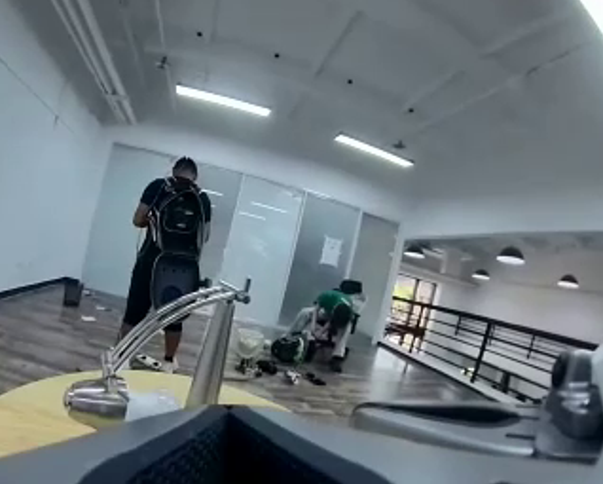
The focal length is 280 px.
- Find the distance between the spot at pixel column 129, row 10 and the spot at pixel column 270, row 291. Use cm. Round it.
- about 450 centimetres
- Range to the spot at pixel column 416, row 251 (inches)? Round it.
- about 234 inches
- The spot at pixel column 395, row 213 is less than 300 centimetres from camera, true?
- no
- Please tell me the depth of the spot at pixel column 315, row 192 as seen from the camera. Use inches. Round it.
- about 196 inches
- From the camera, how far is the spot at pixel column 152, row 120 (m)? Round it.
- about 4.08 metres
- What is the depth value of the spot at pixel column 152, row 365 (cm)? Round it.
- about 185 centimetres
